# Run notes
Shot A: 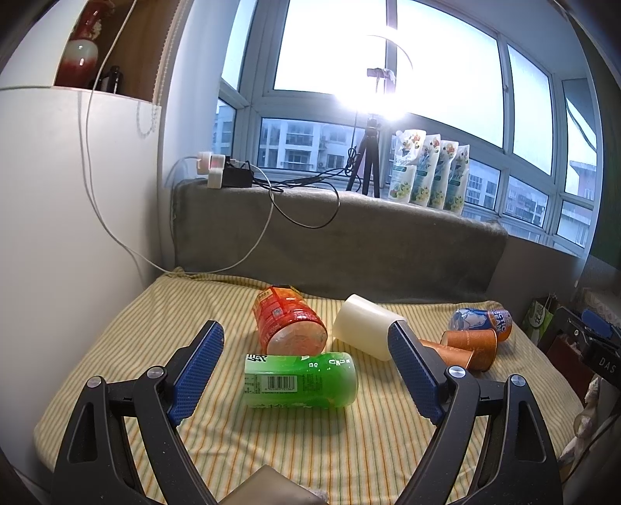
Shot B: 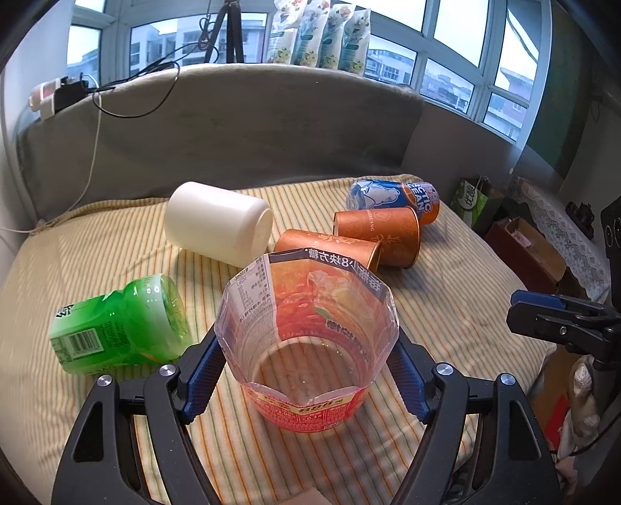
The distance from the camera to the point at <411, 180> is 43.1 cm.
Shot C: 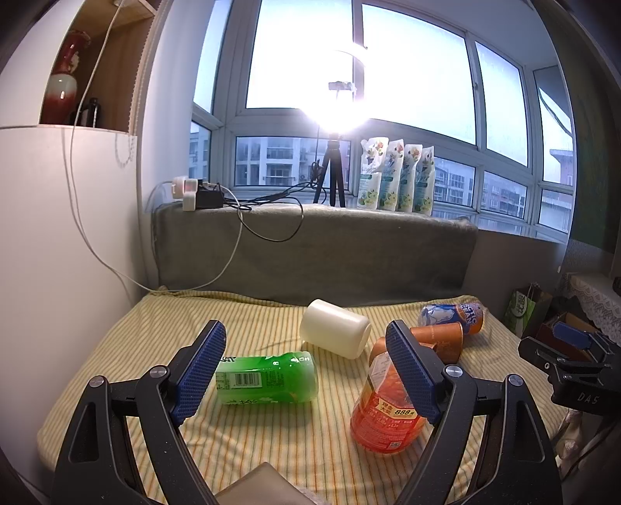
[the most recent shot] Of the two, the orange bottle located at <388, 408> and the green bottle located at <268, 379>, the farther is the green bottle.
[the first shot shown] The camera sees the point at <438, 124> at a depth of 102.6 cm.
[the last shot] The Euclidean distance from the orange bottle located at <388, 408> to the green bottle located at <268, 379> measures 13.3 cm.
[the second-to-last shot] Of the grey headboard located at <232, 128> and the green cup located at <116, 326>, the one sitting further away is the grey headboard.
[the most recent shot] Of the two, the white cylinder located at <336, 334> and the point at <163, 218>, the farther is the point at <163, 218>.
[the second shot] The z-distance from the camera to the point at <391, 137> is 43.7 cm.
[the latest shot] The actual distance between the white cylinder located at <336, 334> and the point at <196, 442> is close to 23.5 cm.
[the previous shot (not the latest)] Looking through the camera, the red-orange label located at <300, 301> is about 12.9 cm away.
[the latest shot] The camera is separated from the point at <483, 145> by 112.6 cm.
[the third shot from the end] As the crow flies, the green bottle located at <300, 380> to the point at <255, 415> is 7.0 cm.
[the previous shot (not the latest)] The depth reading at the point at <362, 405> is 15.2 cm.
